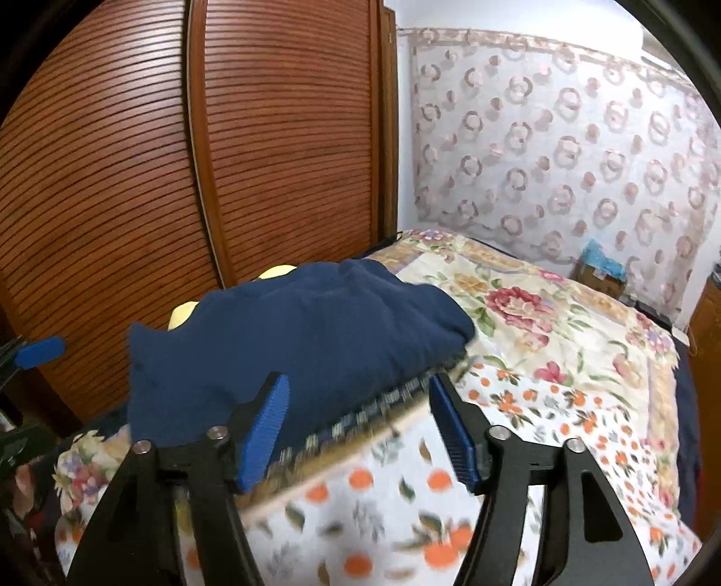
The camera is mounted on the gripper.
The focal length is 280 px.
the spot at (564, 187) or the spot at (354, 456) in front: the spot at (354, 456)
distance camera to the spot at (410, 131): 167.1 centimeters
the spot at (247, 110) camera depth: 58.1 centimeters
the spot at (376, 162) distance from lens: 103.6 centimeters
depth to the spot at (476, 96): 124.8 centimeters
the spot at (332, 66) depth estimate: 67.9 centimeters
